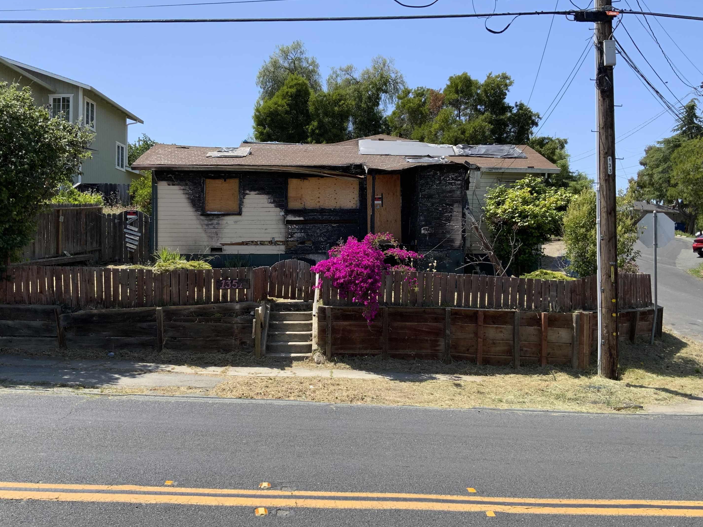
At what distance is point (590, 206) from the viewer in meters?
13.7

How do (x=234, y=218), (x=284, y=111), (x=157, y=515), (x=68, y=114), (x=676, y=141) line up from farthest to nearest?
(x=676, y=141) > (x=284, y=111) > (x=68, y=114) > (x=234, y=218) > (x=157, y=515)

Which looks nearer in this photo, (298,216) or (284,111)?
(298,216)

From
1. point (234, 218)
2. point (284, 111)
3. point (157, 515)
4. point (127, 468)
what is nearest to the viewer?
point (157, 515)

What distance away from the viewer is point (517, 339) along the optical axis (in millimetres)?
10832

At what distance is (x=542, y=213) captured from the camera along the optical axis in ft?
55.4

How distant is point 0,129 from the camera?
1017 cm

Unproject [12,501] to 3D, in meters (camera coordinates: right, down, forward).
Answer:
(-2.71, 1.90, 4.49)

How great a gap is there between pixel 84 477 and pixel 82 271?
665 cm

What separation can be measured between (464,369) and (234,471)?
20.4 feet

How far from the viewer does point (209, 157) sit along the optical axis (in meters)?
16.6

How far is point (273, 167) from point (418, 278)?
6.62 metres

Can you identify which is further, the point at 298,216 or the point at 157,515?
the point at 298,216

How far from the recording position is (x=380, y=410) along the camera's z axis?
304 inches

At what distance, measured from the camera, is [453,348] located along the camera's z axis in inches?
428

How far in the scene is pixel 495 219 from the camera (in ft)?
58.0

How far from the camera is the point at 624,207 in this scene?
1481 centimetres

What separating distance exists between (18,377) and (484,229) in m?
13.8

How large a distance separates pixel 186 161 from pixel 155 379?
337 inches

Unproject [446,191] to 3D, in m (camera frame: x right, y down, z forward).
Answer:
(2.76, -2.07, 16.26)

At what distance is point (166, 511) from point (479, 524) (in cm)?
247

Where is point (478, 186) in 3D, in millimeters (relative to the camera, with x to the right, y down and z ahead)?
(4352, -2632, 19228)

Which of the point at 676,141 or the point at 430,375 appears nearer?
the point at 430,375
